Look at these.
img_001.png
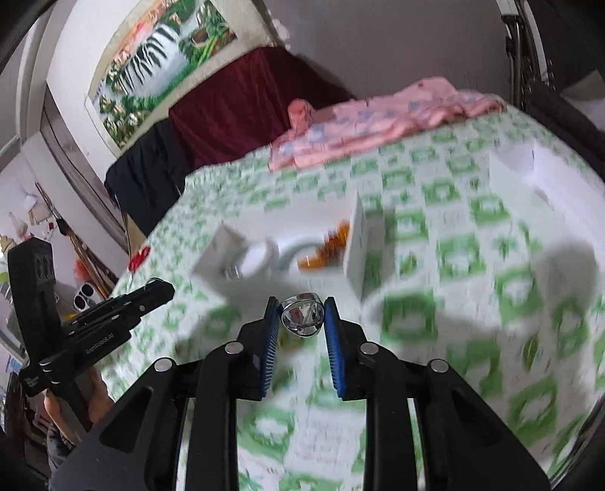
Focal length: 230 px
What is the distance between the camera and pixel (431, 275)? 6.5 inches
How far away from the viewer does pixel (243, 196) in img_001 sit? 17.3 inches
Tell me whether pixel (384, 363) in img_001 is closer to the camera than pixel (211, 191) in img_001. yes
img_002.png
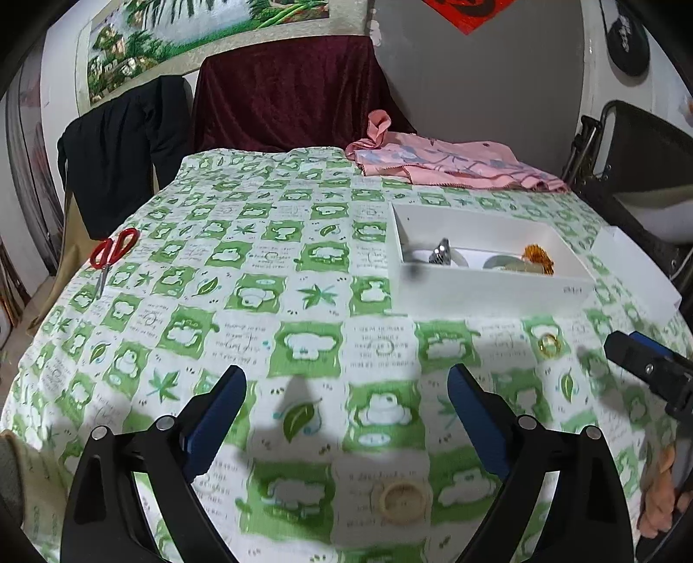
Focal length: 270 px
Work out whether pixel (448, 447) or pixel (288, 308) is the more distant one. pixel (288, 308)
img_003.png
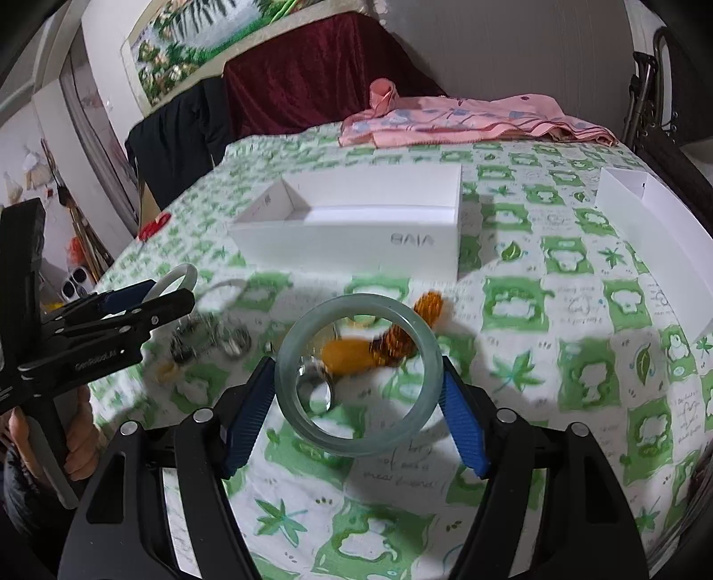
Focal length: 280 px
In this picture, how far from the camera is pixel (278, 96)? 21.4 inches
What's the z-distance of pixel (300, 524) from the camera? 3.6 inches
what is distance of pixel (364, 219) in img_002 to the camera 11.6 inches
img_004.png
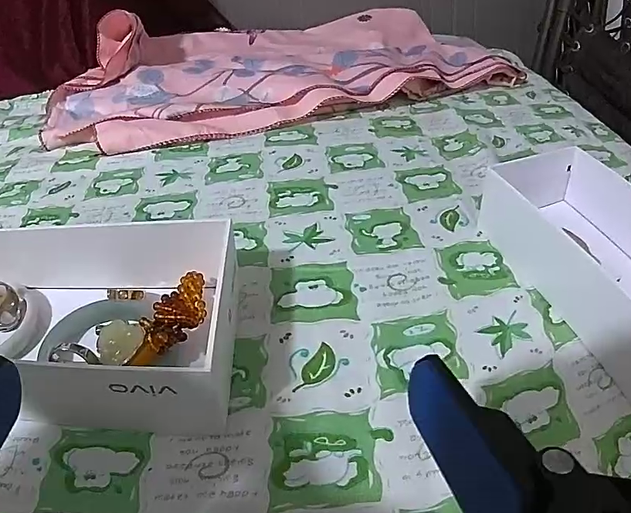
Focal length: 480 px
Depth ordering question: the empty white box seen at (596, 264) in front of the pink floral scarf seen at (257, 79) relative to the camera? yes
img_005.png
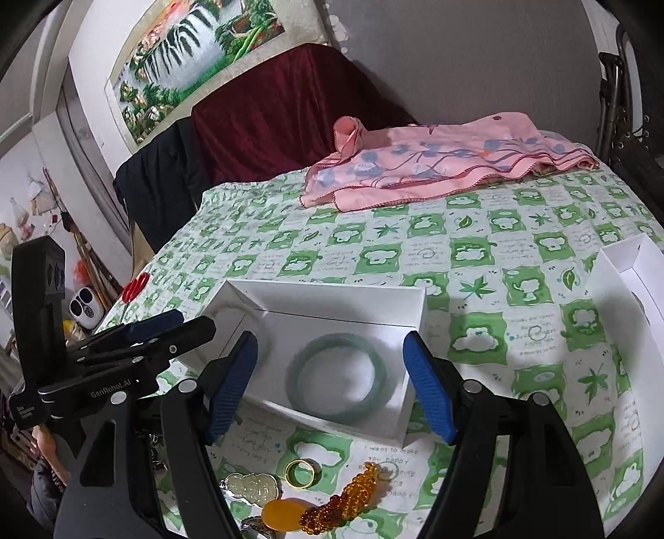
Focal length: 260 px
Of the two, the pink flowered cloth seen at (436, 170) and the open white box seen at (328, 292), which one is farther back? the pink flowered cloth
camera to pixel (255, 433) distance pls 6.2 inches
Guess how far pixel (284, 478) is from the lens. 4.9 inches
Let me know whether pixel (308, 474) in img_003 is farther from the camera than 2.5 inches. yes
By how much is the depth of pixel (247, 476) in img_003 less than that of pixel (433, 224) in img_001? 3.4 inches
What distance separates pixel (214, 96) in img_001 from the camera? 20.9 inches
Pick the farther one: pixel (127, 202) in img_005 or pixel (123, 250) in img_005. pixel (123, 250) in img_005
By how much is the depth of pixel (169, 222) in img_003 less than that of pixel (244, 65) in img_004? 4.1 inches
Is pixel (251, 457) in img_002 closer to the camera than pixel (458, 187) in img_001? yes
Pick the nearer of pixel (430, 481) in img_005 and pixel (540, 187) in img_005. pixel (430, 481) in img_005
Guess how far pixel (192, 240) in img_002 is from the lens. 10.5 inches
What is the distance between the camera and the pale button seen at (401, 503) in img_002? 3.9 inches
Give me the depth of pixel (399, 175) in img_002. 15.5 inches
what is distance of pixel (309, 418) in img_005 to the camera 4.5 inches
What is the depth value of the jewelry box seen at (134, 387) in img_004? 6.4 inches
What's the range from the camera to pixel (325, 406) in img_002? 5.5 inches
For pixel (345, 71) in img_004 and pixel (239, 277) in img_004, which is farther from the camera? pixel (345, 71) in img_004
